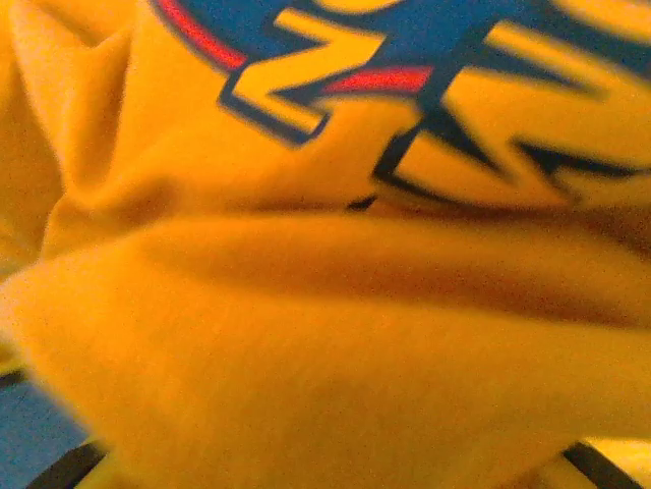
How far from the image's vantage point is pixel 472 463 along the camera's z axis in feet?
0.189

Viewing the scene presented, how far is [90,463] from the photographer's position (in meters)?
0.058

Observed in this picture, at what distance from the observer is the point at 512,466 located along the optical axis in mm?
58
